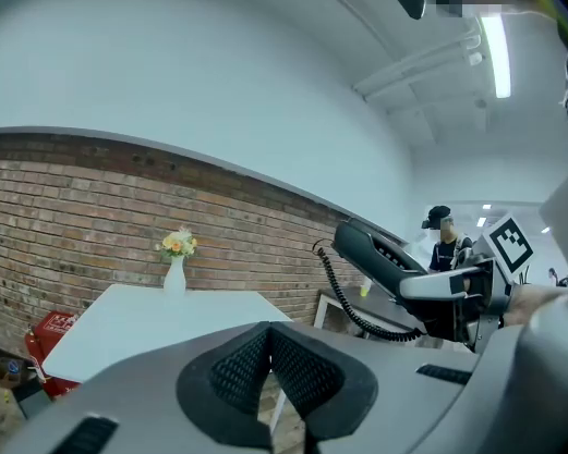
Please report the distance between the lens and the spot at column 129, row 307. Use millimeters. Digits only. 408
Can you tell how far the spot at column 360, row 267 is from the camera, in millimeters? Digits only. 228
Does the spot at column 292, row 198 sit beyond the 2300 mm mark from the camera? No
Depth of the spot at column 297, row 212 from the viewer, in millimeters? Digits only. 1135
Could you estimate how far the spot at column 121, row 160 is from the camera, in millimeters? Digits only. 543
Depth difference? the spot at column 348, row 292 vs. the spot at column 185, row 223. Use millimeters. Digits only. 573
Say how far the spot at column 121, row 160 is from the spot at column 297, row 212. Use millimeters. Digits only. 1054
